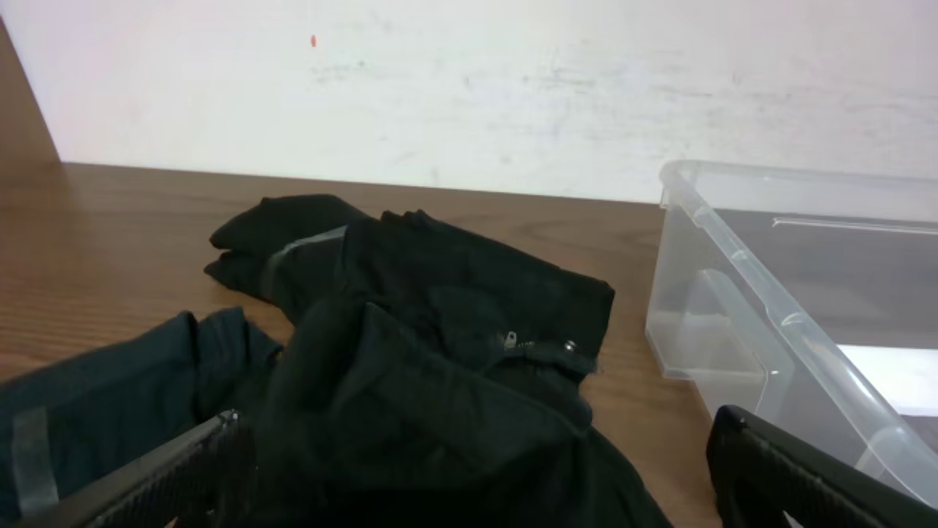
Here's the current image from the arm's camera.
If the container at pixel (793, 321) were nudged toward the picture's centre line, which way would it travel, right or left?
left
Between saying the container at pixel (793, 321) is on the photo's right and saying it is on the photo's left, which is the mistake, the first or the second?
the second
